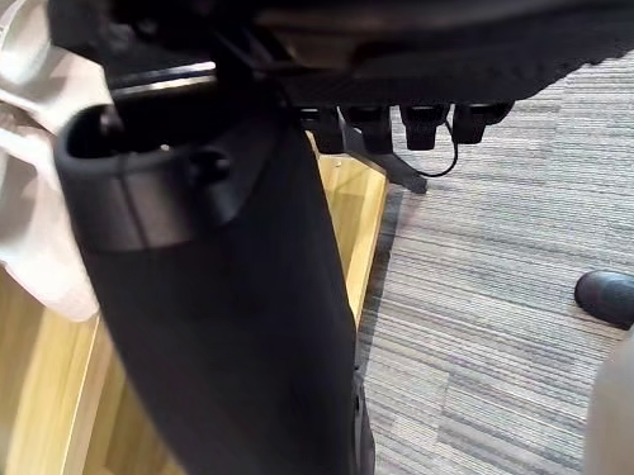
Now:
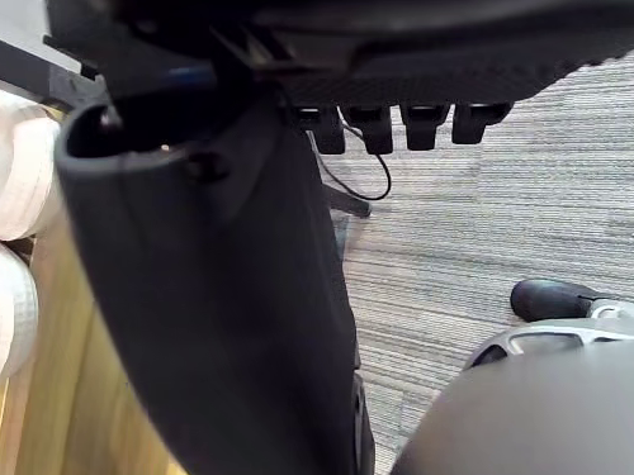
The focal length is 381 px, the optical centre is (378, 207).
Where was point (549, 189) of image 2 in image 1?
[629, 177]
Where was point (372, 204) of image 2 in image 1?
[429, 181]
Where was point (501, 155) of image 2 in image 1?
[577, 137]
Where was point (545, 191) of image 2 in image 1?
[624, 180]
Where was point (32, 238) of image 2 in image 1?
hidden
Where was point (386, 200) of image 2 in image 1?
[444, 178]
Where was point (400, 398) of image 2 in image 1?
[445, 379]
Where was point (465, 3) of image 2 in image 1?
on the gripper
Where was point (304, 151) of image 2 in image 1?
on the gripper
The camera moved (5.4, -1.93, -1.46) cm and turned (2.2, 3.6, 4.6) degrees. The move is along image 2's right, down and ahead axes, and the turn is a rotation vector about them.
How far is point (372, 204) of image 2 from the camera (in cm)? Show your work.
In image 1: (429, 181)
Lens distortion: small
Corrected for the turn = (429, 181) rotated by (-2.2, -3.6, -4.6) degrees = (403, 193)
Shift in x = 403 - 372 = 31 px
Pixels from centre = 403 - 378 = 25 px
Depth = (focal length * move right - pixels from centre * move ahead) / shift = (381 * 5.4 - 25 * (-1.46)) / 31 = (2057.4 - (-36.5)) / 31 = 2093.9 / 31 = 67.5 cm
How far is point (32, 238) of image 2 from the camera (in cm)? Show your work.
In image 1: hidden, so can't triangulate
Depth ~ 23.9 cm
